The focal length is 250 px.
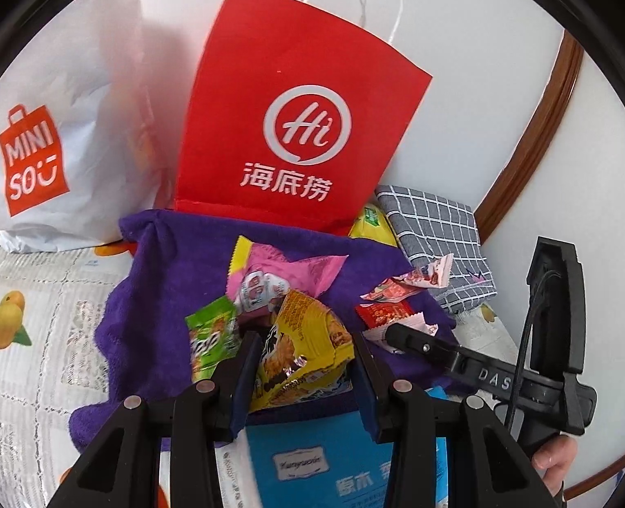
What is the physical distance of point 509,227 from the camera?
0.523 metres

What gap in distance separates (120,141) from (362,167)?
24.6 centimetres

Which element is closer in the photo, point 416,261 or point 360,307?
point 360,307

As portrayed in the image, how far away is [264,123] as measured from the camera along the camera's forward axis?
204mm

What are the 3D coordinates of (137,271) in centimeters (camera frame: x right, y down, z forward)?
(-13.7, 1.1, 16.2)

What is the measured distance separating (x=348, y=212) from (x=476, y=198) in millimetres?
466

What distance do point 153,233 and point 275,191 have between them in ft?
0.431

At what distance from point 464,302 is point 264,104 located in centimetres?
37.7

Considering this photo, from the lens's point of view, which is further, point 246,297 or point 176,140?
point 176,140

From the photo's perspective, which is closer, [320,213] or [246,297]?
[246,297]

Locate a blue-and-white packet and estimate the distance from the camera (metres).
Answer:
(307, 469), 0.086 metres

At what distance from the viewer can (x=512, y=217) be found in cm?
51.4

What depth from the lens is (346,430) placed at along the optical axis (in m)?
0.110

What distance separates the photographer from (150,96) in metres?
0.213

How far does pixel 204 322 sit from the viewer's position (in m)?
0.154

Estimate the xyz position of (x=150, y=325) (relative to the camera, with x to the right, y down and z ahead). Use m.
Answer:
(-0.123, 0.052, 0.157)

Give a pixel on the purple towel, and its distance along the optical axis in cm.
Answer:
(164, 285), 19.8 cm

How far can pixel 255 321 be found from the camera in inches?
7.04

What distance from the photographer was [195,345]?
145mm

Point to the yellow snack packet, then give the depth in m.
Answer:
(303,350), 0.096 m
